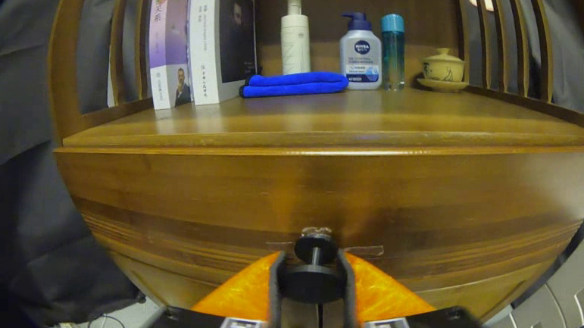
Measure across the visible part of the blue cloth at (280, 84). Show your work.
Real size ≈ 13.1 cm
Edges: (244, 87), (348, 81)
Size in the image = √((348 - 244)² + (87 - 81)²) = 104 px
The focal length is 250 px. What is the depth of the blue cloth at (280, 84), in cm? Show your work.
Distance from the camera = focal length × real size / size in the image = 250 × 13.1 / 104 = 31.5 cm
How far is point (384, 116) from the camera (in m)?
0.166
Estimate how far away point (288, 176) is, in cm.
12.8
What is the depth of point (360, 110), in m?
0.185
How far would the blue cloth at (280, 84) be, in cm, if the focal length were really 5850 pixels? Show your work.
Distance from the camera = focal length × real size / size in the image = 5850 × 13.1 / 104 = 736.9 cm
